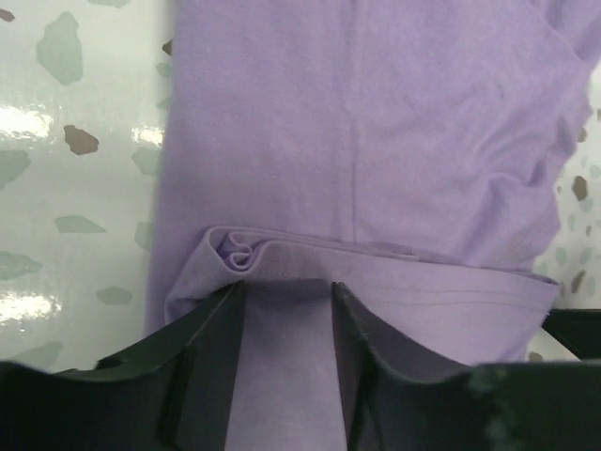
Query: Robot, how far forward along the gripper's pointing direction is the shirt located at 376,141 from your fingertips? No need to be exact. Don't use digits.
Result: fifty-nine millimetres
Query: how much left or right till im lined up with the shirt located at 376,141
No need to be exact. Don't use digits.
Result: right by forty millimetres
